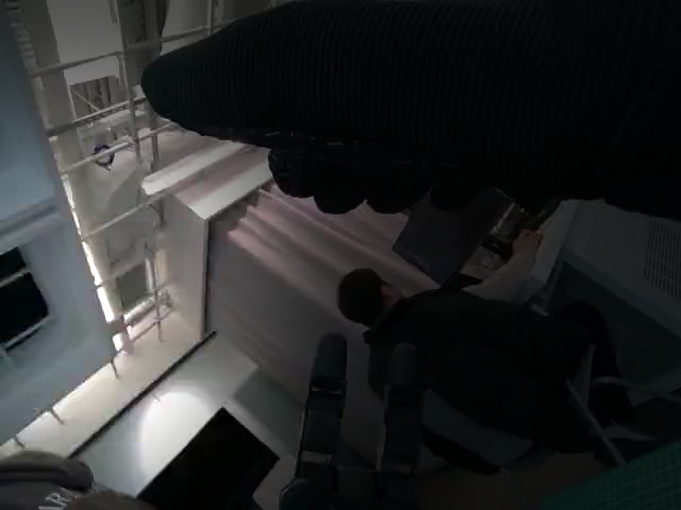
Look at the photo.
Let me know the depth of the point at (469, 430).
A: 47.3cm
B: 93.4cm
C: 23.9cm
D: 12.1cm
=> B
